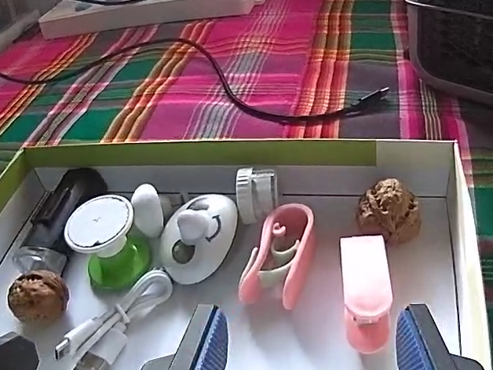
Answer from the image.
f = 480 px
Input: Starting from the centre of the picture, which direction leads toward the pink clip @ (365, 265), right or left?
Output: right
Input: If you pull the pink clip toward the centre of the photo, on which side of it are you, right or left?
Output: left
